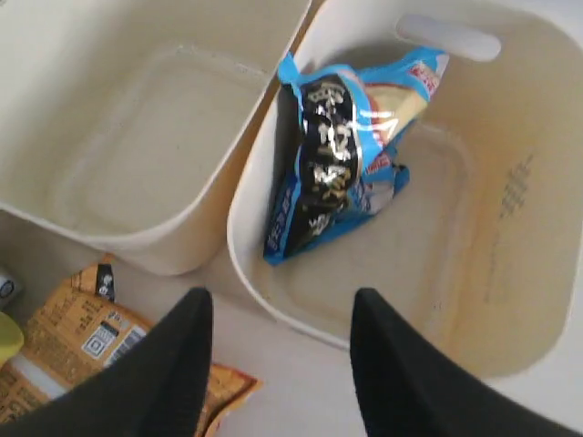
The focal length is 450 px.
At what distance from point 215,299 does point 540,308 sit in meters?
0.23

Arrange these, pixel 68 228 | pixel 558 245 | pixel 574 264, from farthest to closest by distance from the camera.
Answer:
pixel 68 228 > pixel 558 245 > pixel 574 264

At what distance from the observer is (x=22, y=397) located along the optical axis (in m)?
0.27

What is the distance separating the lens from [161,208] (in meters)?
0.39

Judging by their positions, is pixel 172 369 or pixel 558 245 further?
pixel 558 245

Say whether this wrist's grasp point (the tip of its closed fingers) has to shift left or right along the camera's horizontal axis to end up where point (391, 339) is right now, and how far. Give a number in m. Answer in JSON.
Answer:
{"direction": "right", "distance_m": 0.021}

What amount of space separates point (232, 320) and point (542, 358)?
0.22 meters

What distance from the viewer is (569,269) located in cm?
23.1

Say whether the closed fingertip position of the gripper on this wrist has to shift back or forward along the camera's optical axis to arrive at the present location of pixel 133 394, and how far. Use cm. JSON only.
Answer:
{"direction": "back", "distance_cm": 5.1}

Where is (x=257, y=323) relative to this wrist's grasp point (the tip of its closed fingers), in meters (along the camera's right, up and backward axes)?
(-0.025, -0.066, -0.236)

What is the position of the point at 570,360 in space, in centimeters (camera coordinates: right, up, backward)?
(21.5, -12.3, -34.7)

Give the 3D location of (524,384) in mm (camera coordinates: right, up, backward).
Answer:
(176, -139, -340)

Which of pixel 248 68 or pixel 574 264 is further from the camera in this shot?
pixel 248 68

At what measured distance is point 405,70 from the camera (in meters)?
0.31

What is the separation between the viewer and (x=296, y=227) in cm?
31.3

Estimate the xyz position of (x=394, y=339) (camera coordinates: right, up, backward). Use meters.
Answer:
(0.021, -0.028, -0.090)

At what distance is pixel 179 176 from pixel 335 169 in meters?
0.18

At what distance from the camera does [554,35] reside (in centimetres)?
29.1

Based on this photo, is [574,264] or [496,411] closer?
[496,411]

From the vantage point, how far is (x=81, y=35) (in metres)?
0.36

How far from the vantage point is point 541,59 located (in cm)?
30.2

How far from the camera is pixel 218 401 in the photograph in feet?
0.93

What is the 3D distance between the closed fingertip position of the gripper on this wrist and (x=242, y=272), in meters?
0.10

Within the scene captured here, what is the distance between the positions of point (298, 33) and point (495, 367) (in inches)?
8.74

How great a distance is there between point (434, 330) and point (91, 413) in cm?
32.7

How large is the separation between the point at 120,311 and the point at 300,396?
0.14 metres

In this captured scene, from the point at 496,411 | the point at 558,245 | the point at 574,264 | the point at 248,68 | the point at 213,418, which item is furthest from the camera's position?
the point at 248,68
